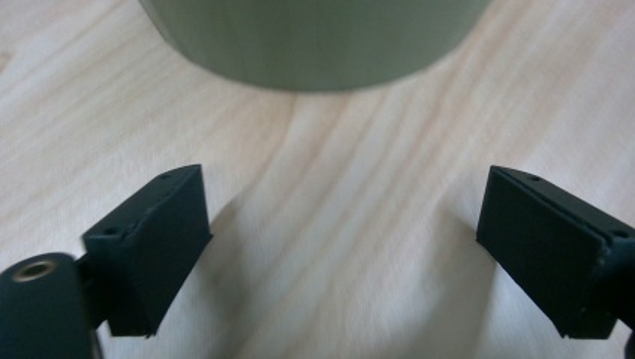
**Can you tell how far the spot at pixel 460,60 is from the camera? Use cm.**
The depth is 13.2 centimeters.

**how much deeper in the frame is the spot at pixel 84,126 than the spot at pixel 111,268
Use cm.**
5.8 centimeters.

**Where along the depth axis is the spot at pixel 262,283, counting from the camera? Use cm.**
The depth is 9.4 centimeters.

**What's the camera depth reading for the spot at pixel 366,169? Use cm.**
It's about 10.9 centimeters away.

**Estimate how far from the lens the spot at pixel 264,175 is. Use cm.**
Approximately 10.8 centimeters.

**I'd like to know the distance between the spot at pixel 264,175 and the spot at pixel 427,156. Use cm.**
About 5.6 centimeters apart.

